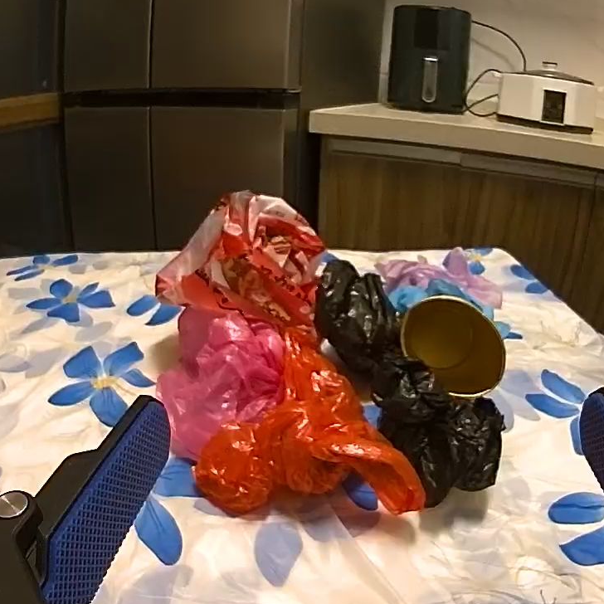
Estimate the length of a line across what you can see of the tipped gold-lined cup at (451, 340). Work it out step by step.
Actual span ≈ 8.3 cm
Edge pixels: (413, 305), (498, 384)
Span in pixels = √((498 − 413)² + (384 − 305)²) = 116 px
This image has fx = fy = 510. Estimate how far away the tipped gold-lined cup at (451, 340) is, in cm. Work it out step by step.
Distance from the camera = focal length × actual span ÷ span in pixels = 510 × 8.3 ÷ 116 = 36.5 cm
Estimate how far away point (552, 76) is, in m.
1.18
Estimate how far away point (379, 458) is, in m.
0.25
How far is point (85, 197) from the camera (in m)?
1.22
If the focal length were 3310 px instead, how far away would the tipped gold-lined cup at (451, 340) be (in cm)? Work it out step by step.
Distance from the camera = focal length × actual span ÷ span in pixels = 3310 × 8.3 ÷ 116 = 236.8 cm
